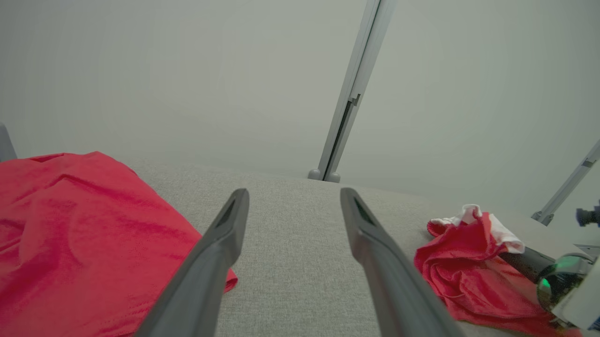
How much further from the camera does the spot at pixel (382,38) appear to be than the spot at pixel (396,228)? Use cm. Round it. Approx. 26cm
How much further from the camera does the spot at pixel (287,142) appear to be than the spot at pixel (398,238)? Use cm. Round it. Approx. 41cm
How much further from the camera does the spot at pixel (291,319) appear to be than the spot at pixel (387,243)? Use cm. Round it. Approx. 12cm
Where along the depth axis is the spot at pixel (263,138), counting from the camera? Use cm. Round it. Approx. 72cm
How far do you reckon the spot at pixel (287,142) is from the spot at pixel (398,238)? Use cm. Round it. Approx. 49cm
